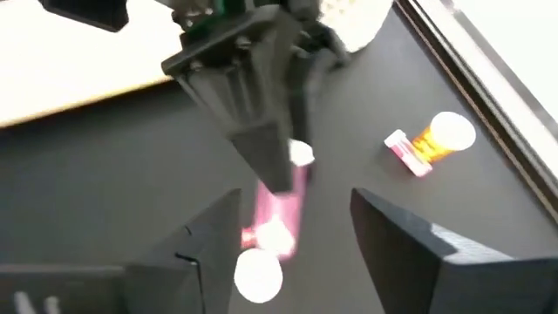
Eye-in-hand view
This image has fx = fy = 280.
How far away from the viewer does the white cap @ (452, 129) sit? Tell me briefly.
33.7 cm.
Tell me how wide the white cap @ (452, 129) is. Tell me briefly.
5.3 cm or so.
